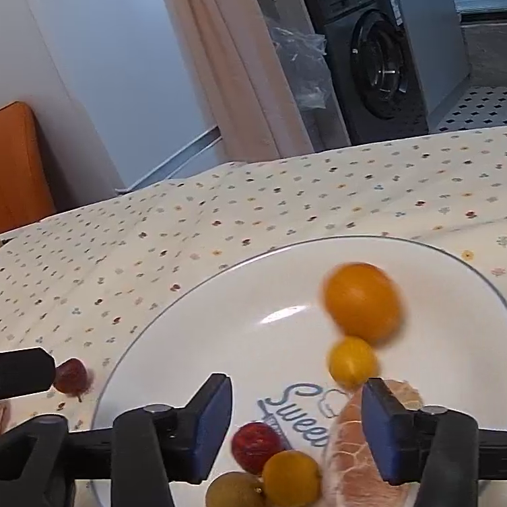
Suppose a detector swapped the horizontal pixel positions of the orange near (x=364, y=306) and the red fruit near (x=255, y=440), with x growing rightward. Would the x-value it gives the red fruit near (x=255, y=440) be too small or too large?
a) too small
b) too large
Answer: b)
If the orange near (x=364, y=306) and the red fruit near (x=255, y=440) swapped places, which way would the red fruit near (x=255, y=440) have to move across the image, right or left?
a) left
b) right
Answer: b)
